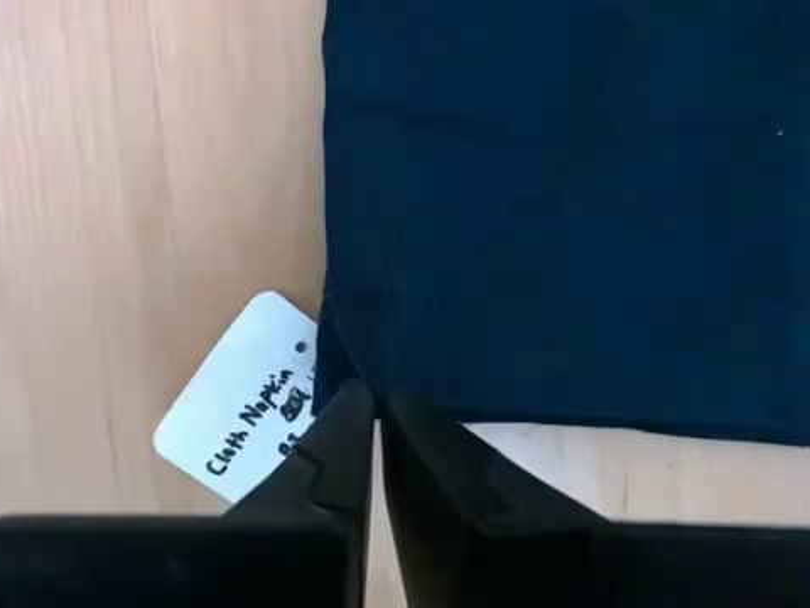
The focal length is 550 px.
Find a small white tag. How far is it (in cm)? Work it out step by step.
Position in the image: (237, 419)
Edges: (193, 477), (312, 319)
Size in the image = √((312 − 193)² + (477 − 319)²) = 198 px
Physical size ≈ 5.4 cm
Depth = focal length × physical size ÷ size in the image = 550 × 5.4 ÷ 198 = 15.0 cm
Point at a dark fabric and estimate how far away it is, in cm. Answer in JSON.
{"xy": [598, 151], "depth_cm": 12.8}
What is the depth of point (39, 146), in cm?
13.8
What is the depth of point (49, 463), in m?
0.149
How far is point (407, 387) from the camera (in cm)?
13.6
